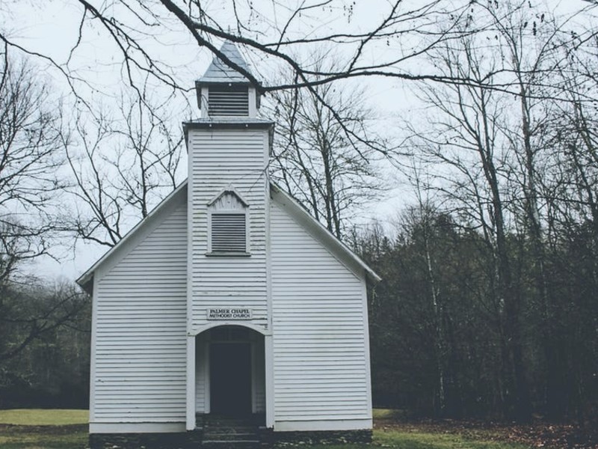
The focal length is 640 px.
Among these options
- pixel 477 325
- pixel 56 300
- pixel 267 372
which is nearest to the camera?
pixel 267 372

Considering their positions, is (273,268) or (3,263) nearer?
(273,268)

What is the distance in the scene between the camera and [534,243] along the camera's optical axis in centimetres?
2211

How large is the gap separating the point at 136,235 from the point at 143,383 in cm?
401

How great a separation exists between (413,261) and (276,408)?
15735 millimetres

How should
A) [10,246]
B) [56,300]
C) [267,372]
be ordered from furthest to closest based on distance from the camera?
[56,300], [10,246], [267,372]

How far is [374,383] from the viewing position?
35.6 meters

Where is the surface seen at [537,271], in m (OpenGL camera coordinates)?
(8.19, -1.61, -22.85)

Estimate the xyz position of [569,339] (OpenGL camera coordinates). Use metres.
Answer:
(9.11, -3.87, -22.46)

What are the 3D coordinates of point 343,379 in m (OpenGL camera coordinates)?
(1.18, -4.16, -17.39)

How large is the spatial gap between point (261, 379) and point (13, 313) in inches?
918

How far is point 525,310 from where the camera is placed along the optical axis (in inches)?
974

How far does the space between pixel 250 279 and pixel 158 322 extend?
9.25ft

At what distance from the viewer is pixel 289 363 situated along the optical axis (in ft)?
56.6

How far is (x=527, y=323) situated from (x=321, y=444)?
12.1 m

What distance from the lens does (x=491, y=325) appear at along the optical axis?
27150mm

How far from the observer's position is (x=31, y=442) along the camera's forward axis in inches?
718

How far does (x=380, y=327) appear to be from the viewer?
32.9m

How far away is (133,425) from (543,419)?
15853 millimetres

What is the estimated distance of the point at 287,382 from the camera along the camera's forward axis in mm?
17150

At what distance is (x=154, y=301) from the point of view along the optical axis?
56.7ft

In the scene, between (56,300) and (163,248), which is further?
(56,300)

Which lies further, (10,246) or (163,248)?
(10,246)
